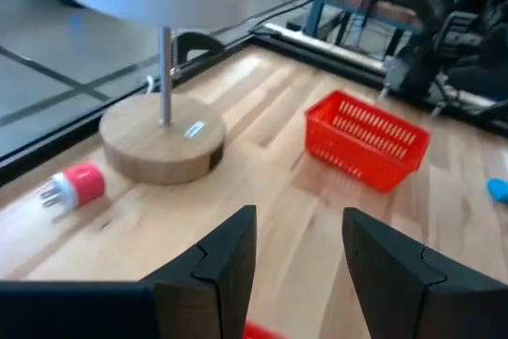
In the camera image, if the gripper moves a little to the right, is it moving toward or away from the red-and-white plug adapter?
away from

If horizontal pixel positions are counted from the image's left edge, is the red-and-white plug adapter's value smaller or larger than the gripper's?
smaller

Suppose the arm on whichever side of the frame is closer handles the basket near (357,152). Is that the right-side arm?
yes

